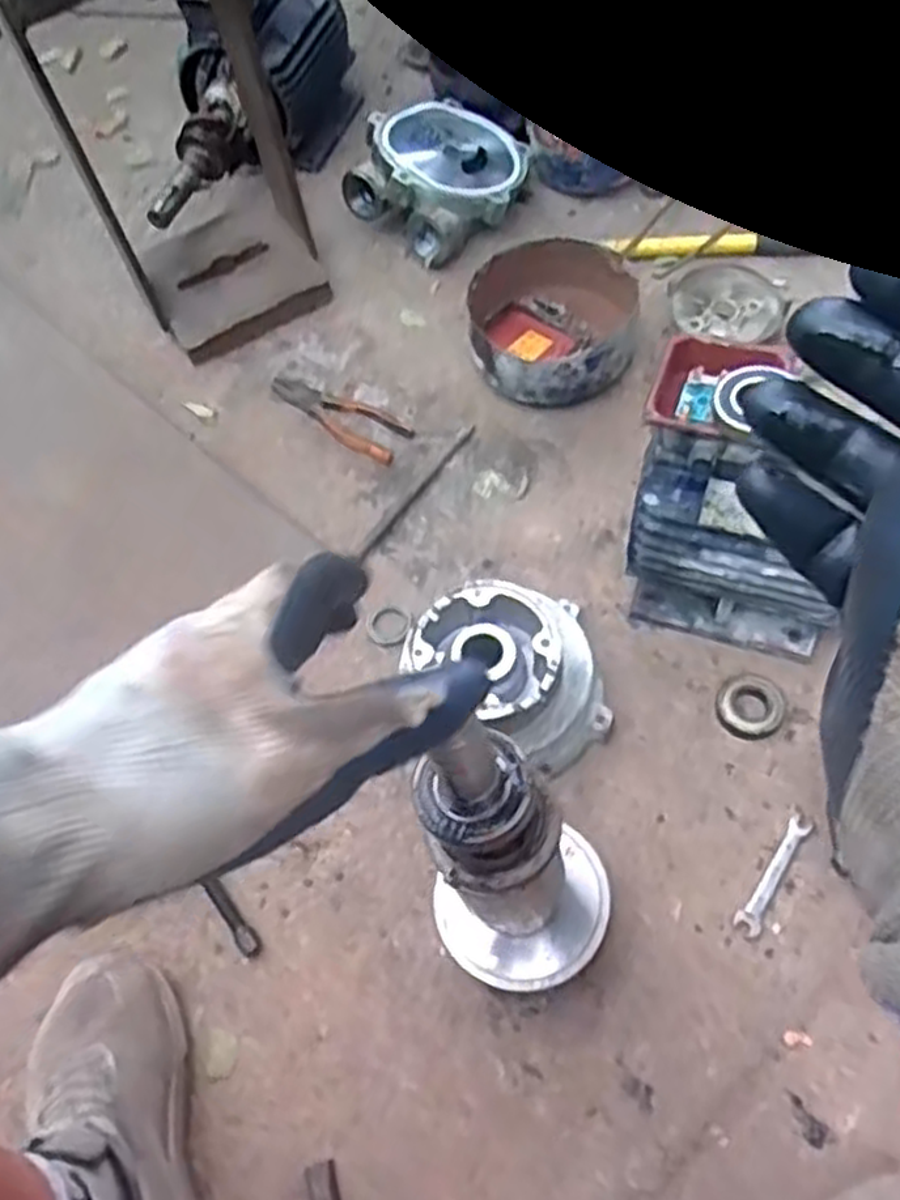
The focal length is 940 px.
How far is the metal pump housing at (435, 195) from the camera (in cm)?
121.5
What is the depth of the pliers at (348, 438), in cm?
109.1
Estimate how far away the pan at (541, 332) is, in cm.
108.9
